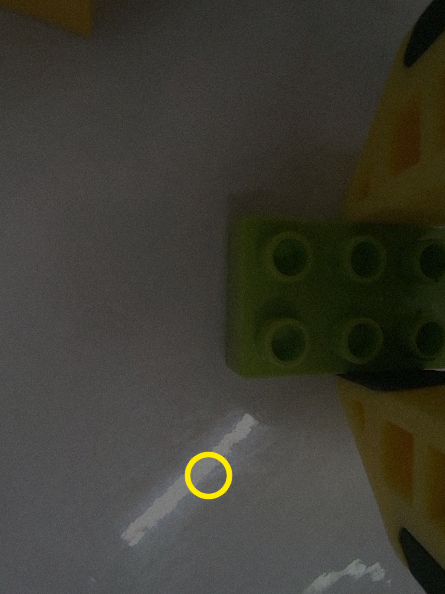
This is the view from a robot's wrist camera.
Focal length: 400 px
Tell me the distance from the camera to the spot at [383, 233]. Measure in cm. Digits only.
8.2
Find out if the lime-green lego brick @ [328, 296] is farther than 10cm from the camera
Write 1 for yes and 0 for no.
0
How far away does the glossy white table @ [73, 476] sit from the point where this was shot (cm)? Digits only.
7.9
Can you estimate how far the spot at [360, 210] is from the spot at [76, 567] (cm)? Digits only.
9.3
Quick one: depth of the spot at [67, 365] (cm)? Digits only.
7.8
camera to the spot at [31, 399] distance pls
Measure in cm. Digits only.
7.6
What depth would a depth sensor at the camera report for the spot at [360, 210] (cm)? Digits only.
8.1
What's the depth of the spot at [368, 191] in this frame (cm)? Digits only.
7.7
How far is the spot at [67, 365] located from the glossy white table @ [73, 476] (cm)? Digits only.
2.3
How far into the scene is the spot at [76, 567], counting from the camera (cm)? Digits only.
8.0
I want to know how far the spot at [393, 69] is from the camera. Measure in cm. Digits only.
6.8
